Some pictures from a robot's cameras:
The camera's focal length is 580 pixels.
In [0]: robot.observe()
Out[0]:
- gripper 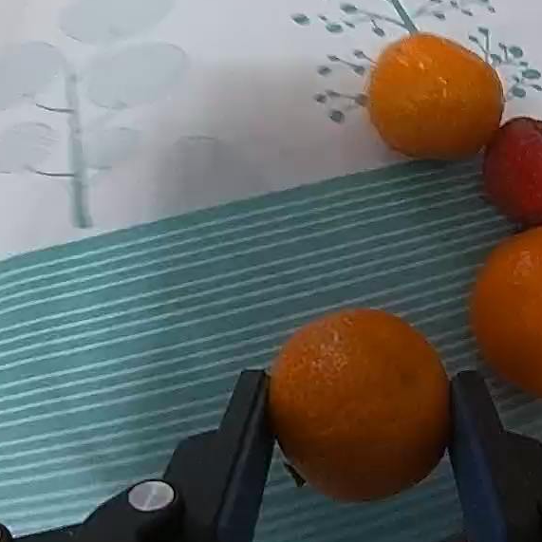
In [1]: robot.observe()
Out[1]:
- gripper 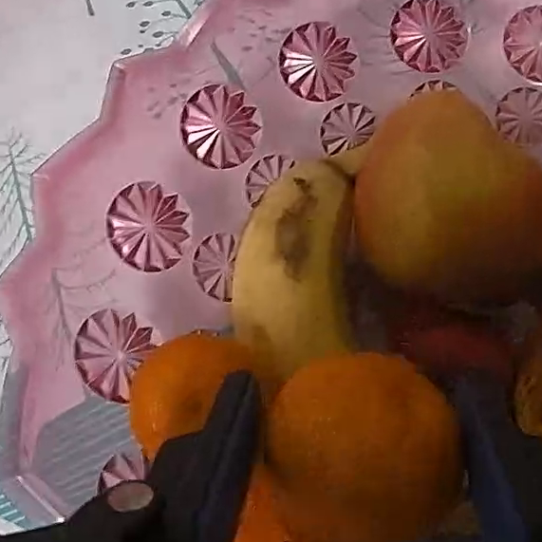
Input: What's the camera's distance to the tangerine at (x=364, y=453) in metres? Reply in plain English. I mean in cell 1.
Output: The tangerine at (x=364, y=453) sits 0.09 m from the camera.
